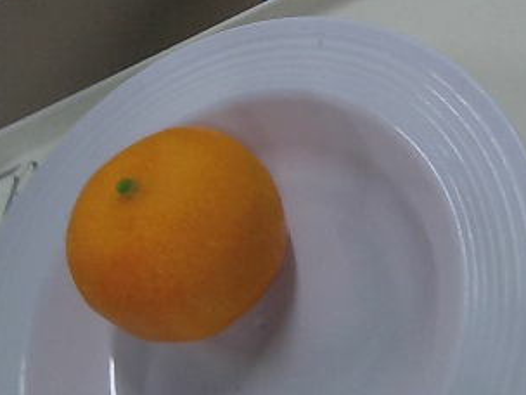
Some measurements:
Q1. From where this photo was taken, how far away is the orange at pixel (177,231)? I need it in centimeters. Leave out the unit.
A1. 23.5

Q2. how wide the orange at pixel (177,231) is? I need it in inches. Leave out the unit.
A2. 2.6

